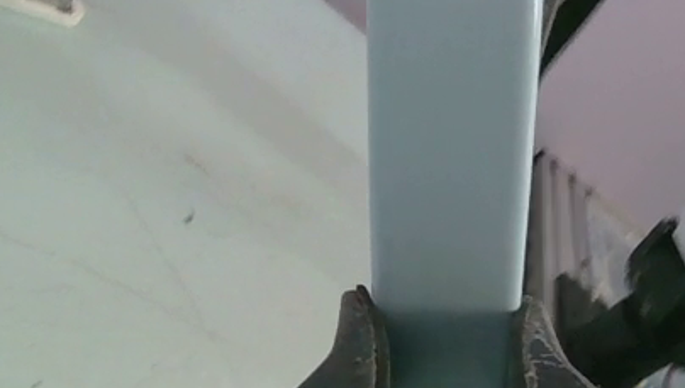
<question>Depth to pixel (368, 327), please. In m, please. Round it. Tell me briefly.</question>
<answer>The estimated depth of pixel (368, 327) from the camera is 0.11 m.</answer>
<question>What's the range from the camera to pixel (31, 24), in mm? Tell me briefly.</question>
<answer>Pixel (31, 24) has a depth from the camera of 467 mm.</answer>
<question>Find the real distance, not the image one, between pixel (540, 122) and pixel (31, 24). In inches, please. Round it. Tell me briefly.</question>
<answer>Going straight from pixel (540, 122) to pixel (31, 24) covers 21 in.</answer>
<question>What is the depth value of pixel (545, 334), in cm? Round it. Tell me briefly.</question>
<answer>The distance between the lens and pixel (545, 334) is 11 cm.</answer>
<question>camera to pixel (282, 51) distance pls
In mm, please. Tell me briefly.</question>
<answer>Pixel (282, 51) has a depth from the camera of 622 mm.</answer>
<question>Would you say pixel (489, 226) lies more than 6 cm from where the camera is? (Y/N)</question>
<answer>Y</answer>
